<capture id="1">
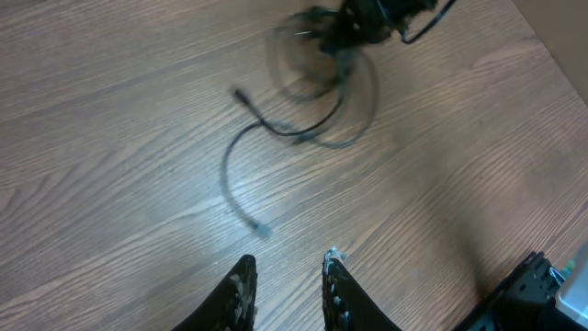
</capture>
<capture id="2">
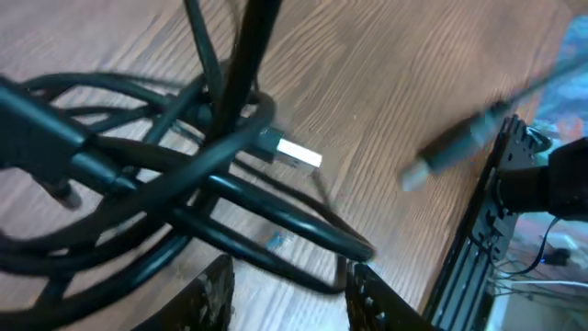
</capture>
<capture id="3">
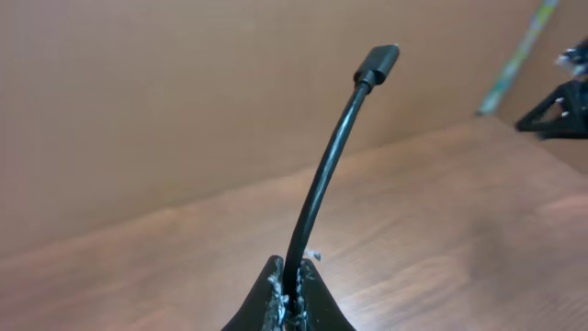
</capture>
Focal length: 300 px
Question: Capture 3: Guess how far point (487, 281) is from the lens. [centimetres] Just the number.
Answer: 63.4

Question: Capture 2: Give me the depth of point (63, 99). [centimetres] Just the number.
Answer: 29.0

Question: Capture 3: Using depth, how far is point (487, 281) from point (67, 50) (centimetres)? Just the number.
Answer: 90.0

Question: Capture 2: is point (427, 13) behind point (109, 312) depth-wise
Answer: yes

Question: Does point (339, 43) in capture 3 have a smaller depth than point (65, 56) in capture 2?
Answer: no

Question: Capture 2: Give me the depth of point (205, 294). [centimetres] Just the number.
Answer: 6.8

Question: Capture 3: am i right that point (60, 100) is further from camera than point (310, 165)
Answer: no

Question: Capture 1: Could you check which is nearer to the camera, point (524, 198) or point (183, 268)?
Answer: point (183, 268)

